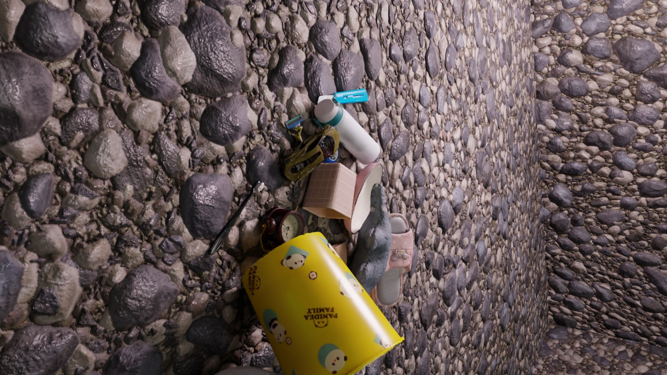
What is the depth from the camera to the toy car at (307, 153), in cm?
103.9
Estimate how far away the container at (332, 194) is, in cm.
109.9
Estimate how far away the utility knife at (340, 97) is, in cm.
117.3
